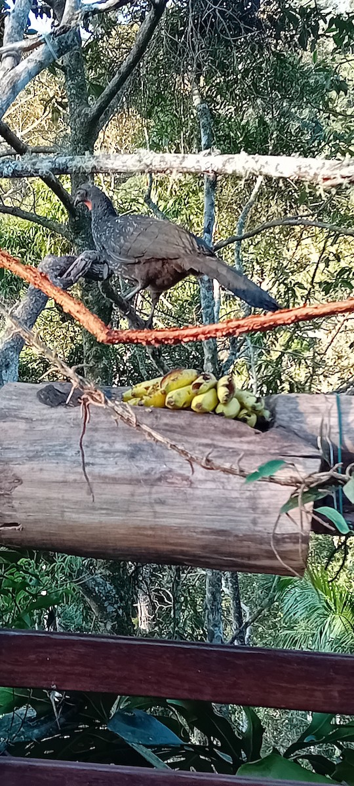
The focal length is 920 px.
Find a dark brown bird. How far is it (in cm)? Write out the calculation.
Position in the image: (158, 254)
Endpoints: (75, 204), (278, 307)
Apparent span = √((278 - 75)² + (307 - 204)²) = 228 px
Physical span ≈ 64.0 cm
Distance = focal length · physical span / apparent span = 920 · 64.0 / 228 = 258.2 cm
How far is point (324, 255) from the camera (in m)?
3.61
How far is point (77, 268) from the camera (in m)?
2.65
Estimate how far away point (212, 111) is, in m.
3.58
